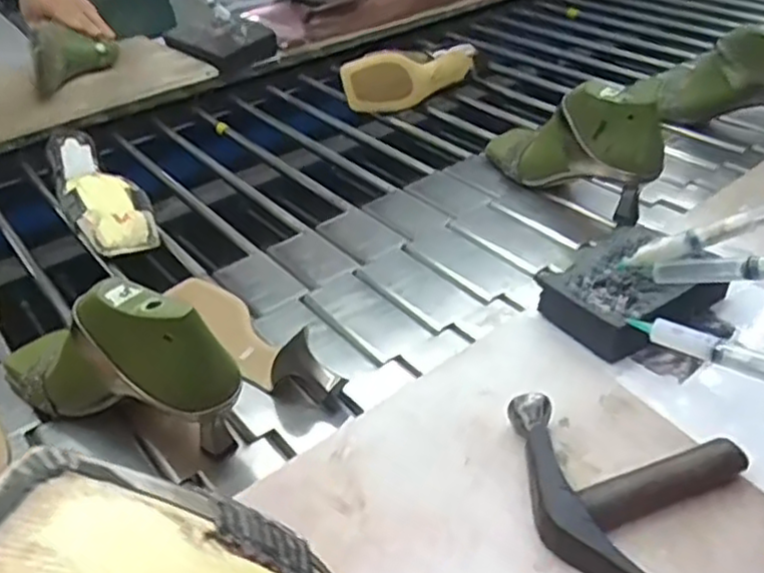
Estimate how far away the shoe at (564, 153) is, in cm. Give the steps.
Opposite edges: (484, 148), (638, 213)
Actual size parallel to the image plane ≈ 18.2 cm
Size in pixels = √((638 - 484)² + (213 - 148)²) = 167 px
Focal length ≈ 710 px
Distance = focal length × actual size / size in pixels = 710 × 18.2 / 167 = 77.4 cm
